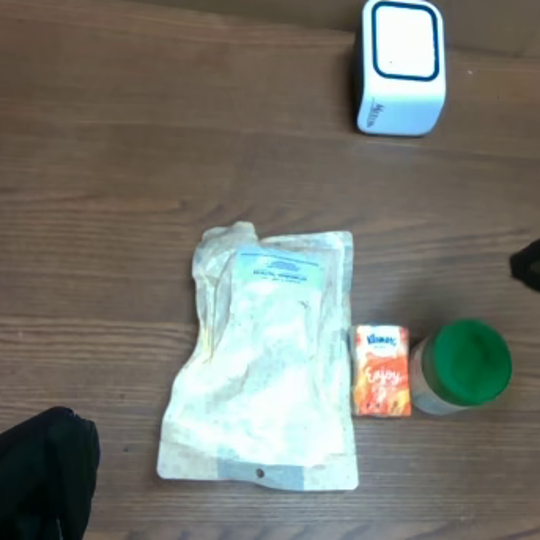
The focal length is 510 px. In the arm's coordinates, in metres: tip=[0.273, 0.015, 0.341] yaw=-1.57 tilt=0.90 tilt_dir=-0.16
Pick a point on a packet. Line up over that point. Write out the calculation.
Packet: at (380, 340)
Going straight down, the gripper lands at: (242, 477)
Error right in the image: about 0.109 m
Error up in the image: about 0.110 m
Image right, in the arm's axes = (cos(yaw), sin(yaw)) = (cos(-1.57), sin(-1.57)) = (0.001, -1.000)
Image up, in the arm's axes = (-sin(yaw), cos(yaw)) = (1.000, 0.001)
Move = error right * image right + error up * image up = 0.109 * (0.001, -1.000) + 0.110 * (1.000, 0.001) = (0.110, -0.109) m
Target = tip + move = (0.273, 0.015) + (0.110, -0.109) = (0.383, -0.094) m
Distance to move = sqrt(0.110^2 + (-0.109)^2) = 0.155 m
Lined up to begin with (within 0.02 m)? 0.155 >= 0.02, so no
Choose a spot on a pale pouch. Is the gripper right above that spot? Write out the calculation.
Pale pouch: at (257, 427)
Going straight down, the gripper lands at: (242, 477)
Error right in the image: about 0.009 m
Error up in the image: about 0.036 m
Image right, in the arm's axes = (cos(yaw), sin(yaw)) = (cos(-1.57), sin(-1.57)) = (0.001, -1.000)
Image up, in the arm's axes = (-sin(yaw), cos(yaw)) = (1.000, 0.001)
Move = error right * image right + error up * image up = 0.009 * (0.001, -1.000) + 0.036 * (1.000, 0.001) = (0.036, -0.009) m
Target = tip + move = (0.273, 0.015) + (0.036, -0.009) = (0.309, 0.006) m
Distance to move = sqrt(0.036^2 + (-0.009)^2) = 0.037 m
Lined up (within 0.02 m)? 0.037 >= 0.02, so no
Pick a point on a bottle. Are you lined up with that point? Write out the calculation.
Bottle: at (460, 361)
Going straight down, the gripper lands at: (242, 477)
Error right in the image: about 0.157 m
Error up in the image: about 0.082 m
Image right, in the arm's axes = (cos(yaw), sin(yaw)) = (cos(-1.57), sin(-1.57)) = (0.001, -1.000)
Image up, in the arm's axes = (-sin(yaw), cos(yaw)) = (1.000, 0.001)
Move = error right * image right + error up * image up = 0.157 * (0.001, -1.000) + 0.082 * (1.000, 0.001) = (0.082, -0.157) m
Target = tip + move = (0.273, 0.015) + (0.082, -0.157) = (0.355, -0.142) m
Distance to move = sqrt(0.082^2 + (-0.157)^2) = 0.177 m
Lined up (within 0.02 m)? 0.177 >= 0.02, so no
